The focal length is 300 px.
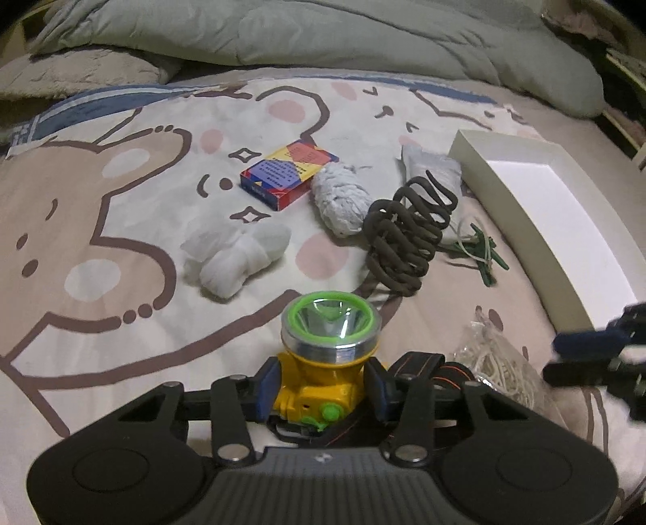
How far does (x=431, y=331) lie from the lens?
0.752 ft

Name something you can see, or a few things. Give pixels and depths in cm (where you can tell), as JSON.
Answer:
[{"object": "coloured box", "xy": [289, 173], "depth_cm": 28.4}, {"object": "white box lid", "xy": [544, 225], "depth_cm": 31.8}, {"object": "grey pouch", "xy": [434, 172]}, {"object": "yellow headlamp", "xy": [323, 387], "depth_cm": 13.0}, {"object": "duvet", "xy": [323, 32]}]

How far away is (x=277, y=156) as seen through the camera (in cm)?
30.0

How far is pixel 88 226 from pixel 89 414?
7.64 inches

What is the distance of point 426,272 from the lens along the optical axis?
0.244 meters

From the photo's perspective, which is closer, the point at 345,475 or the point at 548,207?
the point at 345,475

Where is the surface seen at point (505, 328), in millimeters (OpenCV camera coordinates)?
(168, 32, 239)

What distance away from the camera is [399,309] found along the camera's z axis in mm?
235

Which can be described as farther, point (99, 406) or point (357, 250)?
point (357, 250)

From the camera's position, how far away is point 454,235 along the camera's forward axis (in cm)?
26.0

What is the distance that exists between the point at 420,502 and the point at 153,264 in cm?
25.4

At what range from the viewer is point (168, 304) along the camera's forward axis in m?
0.212

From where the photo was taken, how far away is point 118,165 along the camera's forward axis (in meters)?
0.283

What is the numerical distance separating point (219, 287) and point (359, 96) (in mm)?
357

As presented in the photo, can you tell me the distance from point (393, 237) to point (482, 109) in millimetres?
479

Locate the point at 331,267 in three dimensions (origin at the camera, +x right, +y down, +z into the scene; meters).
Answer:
(0.008, -0.022, 0.248)

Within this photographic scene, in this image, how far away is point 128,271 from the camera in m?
0.222

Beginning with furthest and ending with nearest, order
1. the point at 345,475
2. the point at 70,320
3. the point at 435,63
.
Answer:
the point at 435,63 > the point at 70,320 > the point at 345,475
